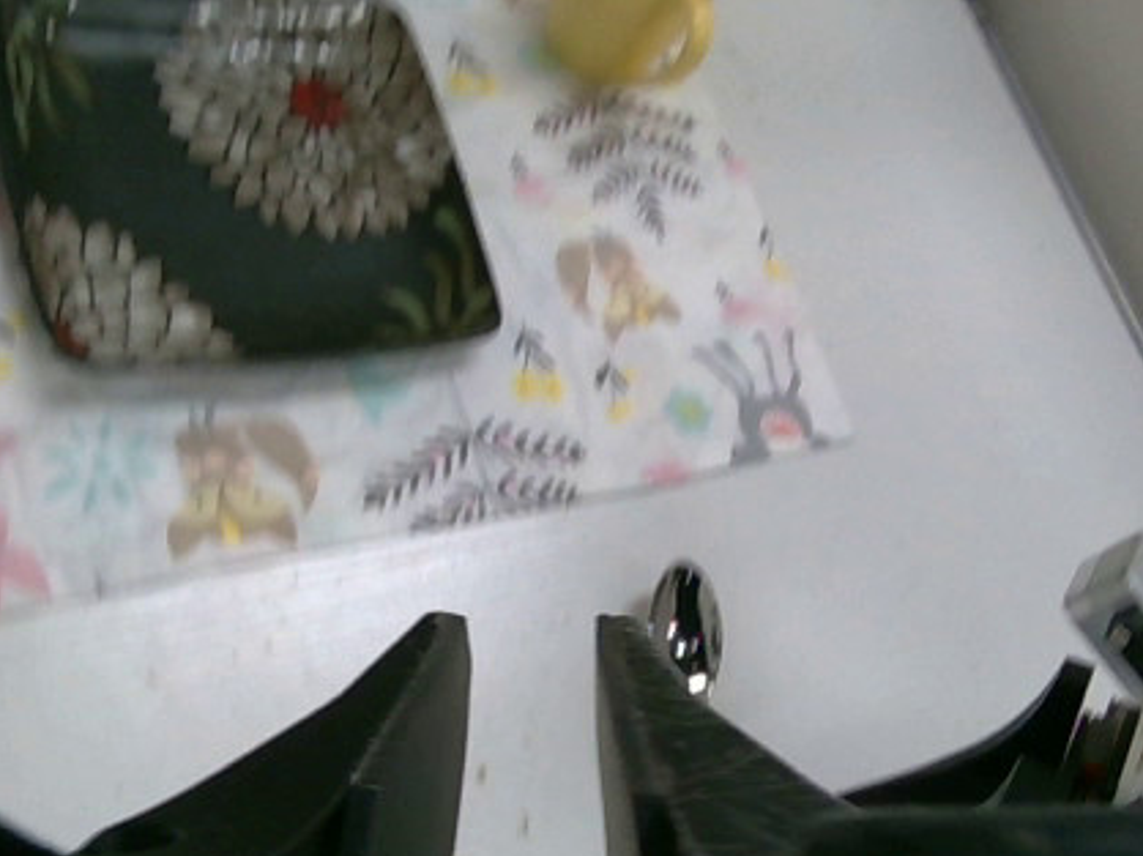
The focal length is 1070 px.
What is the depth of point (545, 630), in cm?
46.4
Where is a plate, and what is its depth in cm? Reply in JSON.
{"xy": [228, 165], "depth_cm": 46.8}
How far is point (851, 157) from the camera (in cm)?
68.1
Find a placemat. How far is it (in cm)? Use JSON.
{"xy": [654, 362], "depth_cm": 54.4}
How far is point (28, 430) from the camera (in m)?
0.394
